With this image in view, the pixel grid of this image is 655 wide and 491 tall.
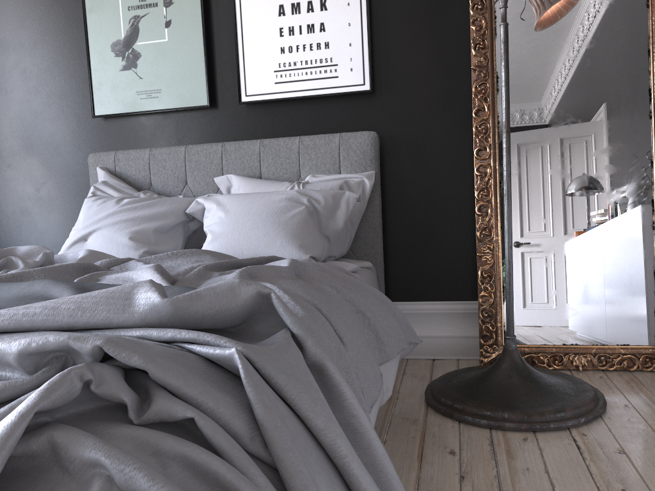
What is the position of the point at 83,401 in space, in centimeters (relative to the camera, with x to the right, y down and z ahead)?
(-37, 22, 85)

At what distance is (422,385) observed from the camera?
2.79 metres

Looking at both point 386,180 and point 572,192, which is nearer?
point 572,192

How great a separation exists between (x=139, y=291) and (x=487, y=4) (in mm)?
2634

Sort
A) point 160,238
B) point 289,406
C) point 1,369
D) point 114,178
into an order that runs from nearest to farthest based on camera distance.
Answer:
1. point 1,369
2. point 289,406
3. point 160,238
4. point 114,178

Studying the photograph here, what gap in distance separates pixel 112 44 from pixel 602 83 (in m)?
2.79

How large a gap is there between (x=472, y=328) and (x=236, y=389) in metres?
2.44

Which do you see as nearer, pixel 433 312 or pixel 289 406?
pixel 289 406

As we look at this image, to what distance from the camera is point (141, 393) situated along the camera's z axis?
35.4 inches

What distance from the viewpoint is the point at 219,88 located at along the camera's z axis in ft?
11.1

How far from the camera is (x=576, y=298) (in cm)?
290

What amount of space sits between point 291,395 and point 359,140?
90.5 inches

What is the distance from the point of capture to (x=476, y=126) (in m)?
2.98

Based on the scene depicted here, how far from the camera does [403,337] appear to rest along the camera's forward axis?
220 centimetres

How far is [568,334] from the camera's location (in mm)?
2913

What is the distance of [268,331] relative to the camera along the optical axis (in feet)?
3.81

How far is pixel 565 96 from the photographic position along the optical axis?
2900 millimetres

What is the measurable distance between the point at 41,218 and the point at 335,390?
3295mm

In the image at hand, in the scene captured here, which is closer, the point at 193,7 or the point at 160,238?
the point at 160,238

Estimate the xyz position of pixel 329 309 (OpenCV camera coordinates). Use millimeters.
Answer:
(5, 166, 1801)

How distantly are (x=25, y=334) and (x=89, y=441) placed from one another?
395 mm

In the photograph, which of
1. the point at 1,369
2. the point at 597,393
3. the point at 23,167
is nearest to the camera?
the point at 1,369

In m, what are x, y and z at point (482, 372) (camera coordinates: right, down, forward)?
(0.70, 0.52, 2.57)
